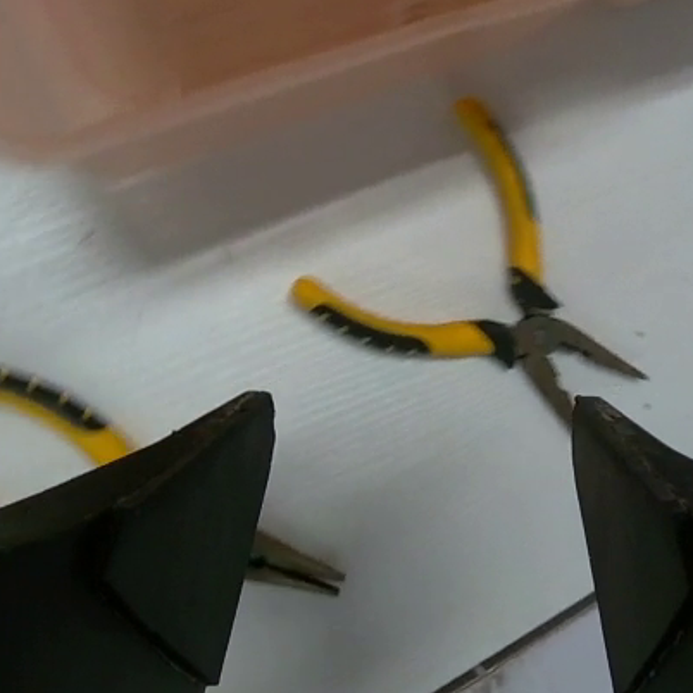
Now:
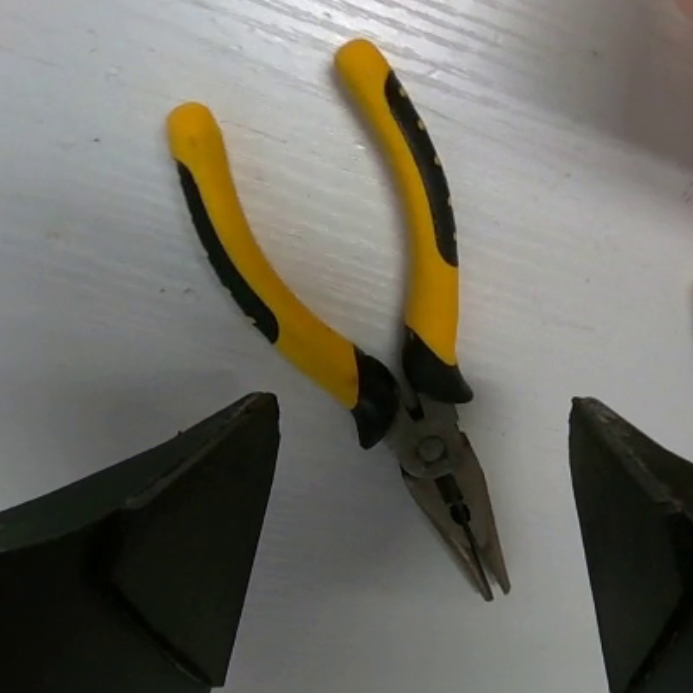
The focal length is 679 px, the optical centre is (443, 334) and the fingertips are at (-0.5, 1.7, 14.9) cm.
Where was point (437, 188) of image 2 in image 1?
[48, 399]
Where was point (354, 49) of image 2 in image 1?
out of view
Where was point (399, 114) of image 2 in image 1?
out of view
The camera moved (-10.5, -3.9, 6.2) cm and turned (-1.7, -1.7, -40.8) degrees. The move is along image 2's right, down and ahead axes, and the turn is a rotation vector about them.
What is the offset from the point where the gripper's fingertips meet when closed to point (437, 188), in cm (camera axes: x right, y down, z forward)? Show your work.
Same point in image 1: (48, 399)
Lens distortion: small
Corrected for the turn = (48, 399) rotated by (1.7, 1.7, 40.8) degrees = (131, 116)
Shift in x = 131 - 437 = -306 px
Pixels from centre = 131 - 443 = -312 px
Depth = (focal length * move right - pixels from centre * move ahead) / shift = (679 * (-10.5) - (-312) * 6.2) / (-306) = (-7129.5 - (-1934.4)) / (-306) = -5195.1 / (-306) = 17.0 cm
Right of the camera = (x - centre x) * depth / focal length = (437 - 443) * 17.0 / 679 = -0.2 cm
Down from the camera = (y - centre y) * depth / focal length = (188 - 334) * 17.0 / 679 = -3.7 cm
Offset = (right, down, depth) - fingertips = (-0.2, -3.7, 17.0) - (-0.5, 1.7, 14.9) = (0.3, -5.4, 2.1) cm
Between the fingers? no
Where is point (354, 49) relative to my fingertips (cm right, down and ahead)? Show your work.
Same point in image 1: out of view, so can't triangulate
Estimated depth ≈ 15.6 cm
Right of the camera = (x - centre x) * depth / focal length = (354 - 443) * 15.6 / 679 = -2.0 cm
Down from the camera = (y - centre y) * depth / focal length = (49 - 334) * 15.6 / 679 = -6.5 cm
Offset = (right, down, depth) - fingertips = (-2.0, -6.5, 15.6) - (-0.5, 1.7, 14.9) = (-1.5, -8.2, 0.7) cm
Between the fingers? no
